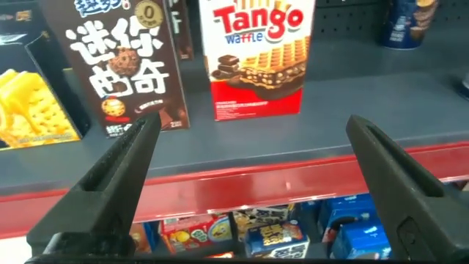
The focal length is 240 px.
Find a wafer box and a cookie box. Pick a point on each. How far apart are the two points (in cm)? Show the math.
Wafer box: pixel (256, 55), depth: about 22.9 cm
Cookie box: pixel (121, 62), depth: about 20.8 cm
Offset across the image: about 12.0 cm
Depth offset = 22.9 - 20.8 = 2.1 cm
Total distance = sqrt(offset across the image^2 + depth offset^2) = sqrt(12.0^2 + 2.1^2) = 12.2 cm
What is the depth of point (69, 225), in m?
0.066
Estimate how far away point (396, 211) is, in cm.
8.6
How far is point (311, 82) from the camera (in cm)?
33.5
